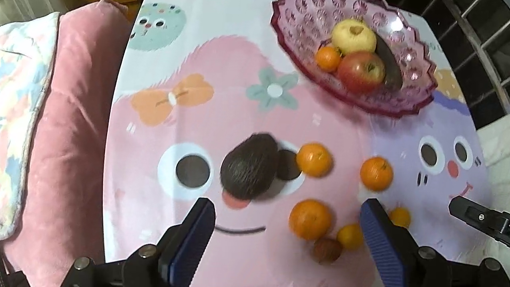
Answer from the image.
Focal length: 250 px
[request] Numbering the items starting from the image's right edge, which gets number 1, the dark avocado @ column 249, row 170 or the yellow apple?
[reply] The yellow apple
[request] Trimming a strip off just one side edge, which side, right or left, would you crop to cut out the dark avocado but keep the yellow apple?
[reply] Left
